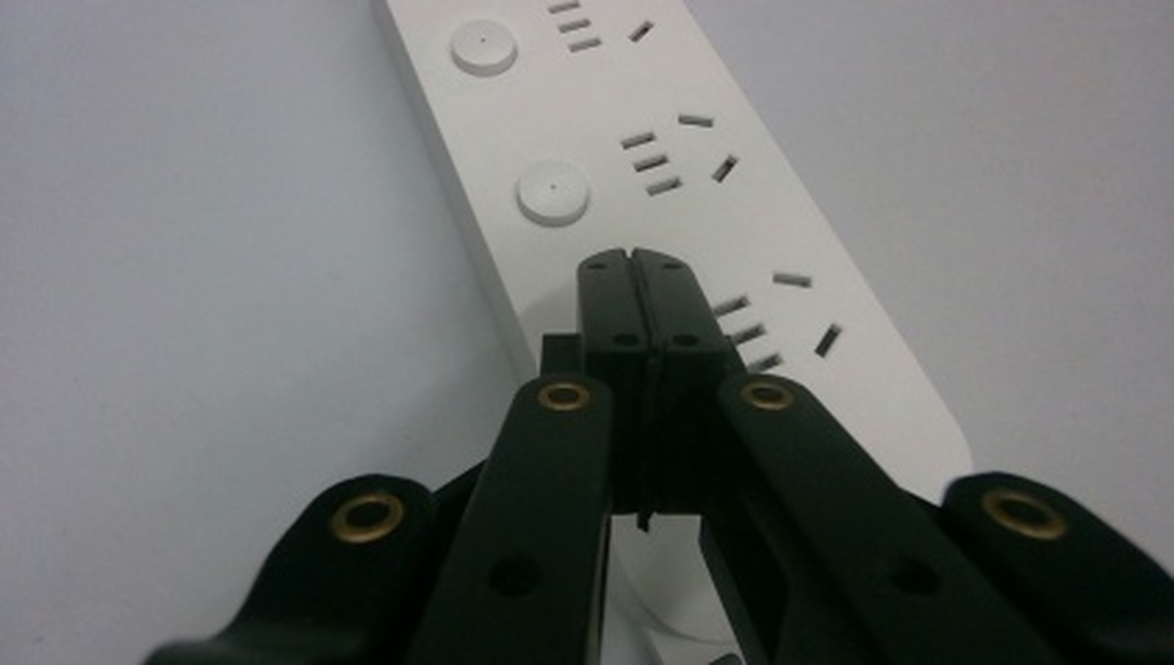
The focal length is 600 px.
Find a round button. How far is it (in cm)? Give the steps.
Position in the image: (483, 40)
Edges: (452, 48), (516, 48)
Size in the image = 516 - 452 = 64 px
Actual size: about 1.4 cm
Distance from the camera = focal length * actual size / size in the image = 600 * 1.4 / 64 = 13.1 cm
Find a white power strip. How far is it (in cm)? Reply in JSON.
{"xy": [604, 148], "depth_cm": 13.0}
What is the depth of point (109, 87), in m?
0.165
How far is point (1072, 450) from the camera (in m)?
0.141
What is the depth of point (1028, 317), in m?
0.155
